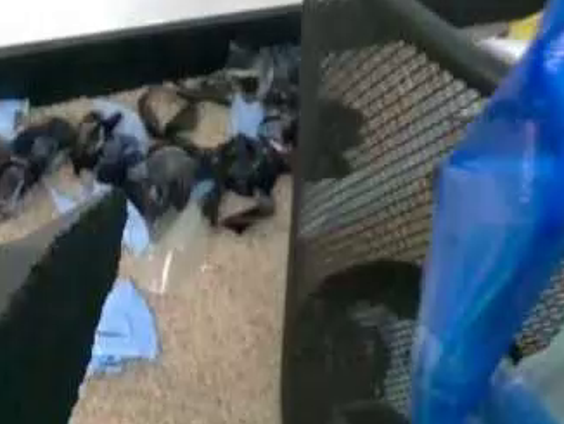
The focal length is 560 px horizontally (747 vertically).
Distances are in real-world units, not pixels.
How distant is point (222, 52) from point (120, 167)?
16.2cm

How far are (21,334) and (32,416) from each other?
0.010 meters

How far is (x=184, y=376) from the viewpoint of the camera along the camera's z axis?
0.401 metres

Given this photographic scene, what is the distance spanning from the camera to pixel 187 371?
0.403 meters

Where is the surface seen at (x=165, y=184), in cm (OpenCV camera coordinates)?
(-9.7, -1.7, 47.5)

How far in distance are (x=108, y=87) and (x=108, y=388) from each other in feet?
0.817

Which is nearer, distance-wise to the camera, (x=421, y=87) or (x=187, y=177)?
(x=421, y=87)

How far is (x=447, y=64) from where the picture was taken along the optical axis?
156 millimetres

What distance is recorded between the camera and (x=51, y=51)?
0.516 metres

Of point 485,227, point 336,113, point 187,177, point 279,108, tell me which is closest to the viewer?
point 485,227

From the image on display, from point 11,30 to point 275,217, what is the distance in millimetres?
262

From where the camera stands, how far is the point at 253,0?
581 millimetres

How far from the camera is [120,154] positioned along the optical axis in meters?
0.486

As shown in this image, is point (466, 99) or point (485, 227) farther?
point (466, 99)

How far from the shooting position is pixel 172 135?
1.768ft

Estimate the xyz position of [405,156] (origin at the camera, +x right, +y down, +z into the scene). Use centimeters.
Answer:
(4.1, -1.4, 18.3)

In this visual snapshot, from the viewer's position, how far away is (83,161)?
487 millimetres

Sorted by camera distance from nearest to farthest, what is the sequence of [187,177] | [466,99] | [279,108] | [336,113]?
[466,99] → [336,113] → [187,177] → [279,108]

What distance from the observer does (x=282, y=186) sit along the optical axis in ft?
1.695

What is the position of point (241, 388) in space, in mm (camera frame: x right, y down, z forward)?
(-28, 94, 401)

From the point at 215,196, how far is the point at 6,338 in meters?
0.408

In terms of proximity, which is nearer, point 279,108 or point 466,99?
point 466,99

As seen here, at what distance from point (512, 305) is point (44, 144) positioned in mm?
467
